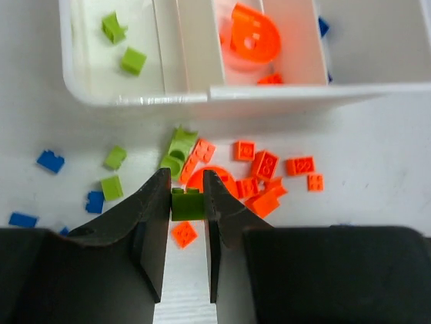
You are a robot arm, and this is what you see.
How wide must the gripper open to fit around the orange brick at pixel (266, 165) (millimetres)? A rough figure will do. Tell me briefly.
Answer:
roughly 21 mm
I need to know which of the lime green brick at pixel (188, 205) and the orange brick at pixel (266, 165) is farther from the camera. Answer in a sentence.
Answer:
I think the orange brick.
